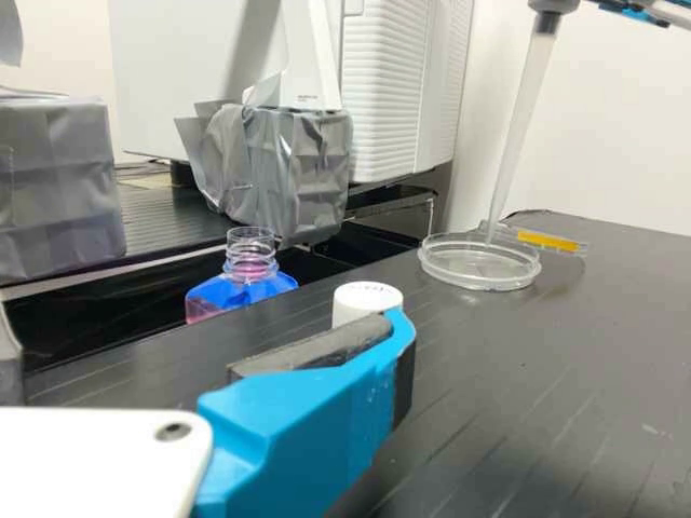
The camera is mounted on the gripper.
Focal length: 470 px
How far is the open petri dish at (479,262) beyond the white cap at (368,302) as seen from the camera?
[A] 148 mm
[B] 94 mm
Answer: A
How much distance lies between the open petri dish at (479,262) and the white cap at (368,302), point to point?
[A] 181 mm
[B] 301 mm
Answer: A
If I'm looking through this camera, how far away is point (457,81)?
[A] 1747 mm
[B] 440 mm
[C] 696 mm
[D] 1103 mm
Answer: C
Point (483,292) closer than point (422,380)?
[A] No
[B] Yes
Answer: A
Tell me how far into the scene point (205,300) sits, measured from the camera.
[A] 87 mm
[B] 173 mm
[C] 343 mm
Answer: C
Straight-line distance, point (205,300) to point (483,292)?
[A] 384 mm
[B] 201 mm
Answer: B
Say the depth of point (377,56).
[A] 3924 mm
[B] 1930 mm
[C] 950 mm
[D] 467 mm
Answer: D
